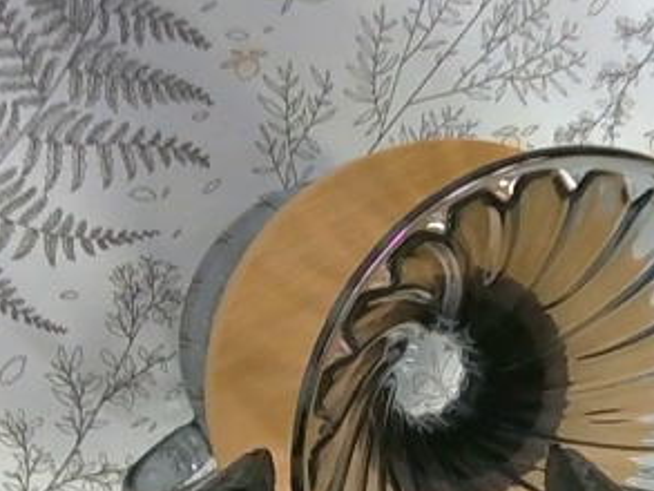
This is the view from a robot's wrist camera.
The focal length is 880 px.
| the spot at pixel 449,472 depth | 213 mm |
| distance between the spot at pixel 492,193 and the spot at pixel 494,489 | 89 mm |
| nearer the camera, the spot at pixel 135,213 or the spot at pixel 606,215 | the spot at pixel 606,215 |
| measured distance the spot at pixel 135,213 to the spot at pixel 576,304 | 154 mm |
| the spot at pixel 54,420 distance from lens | 290 mm |
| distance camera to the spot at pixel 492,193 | 156 mm |
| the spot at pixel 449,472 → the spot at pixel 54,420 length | 141 mm |
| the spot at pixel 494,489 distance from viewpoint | 210 mm |
